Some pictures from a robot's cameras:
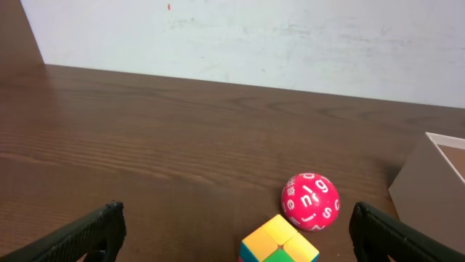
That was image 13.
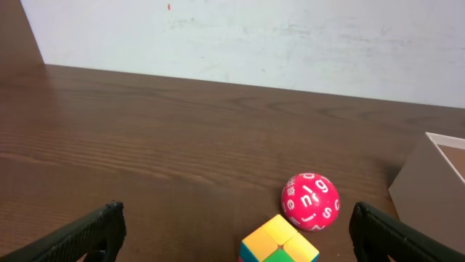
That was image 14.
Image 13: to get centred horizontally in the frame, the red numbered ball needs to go left.
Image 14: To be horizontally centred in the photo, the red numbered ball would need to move left.
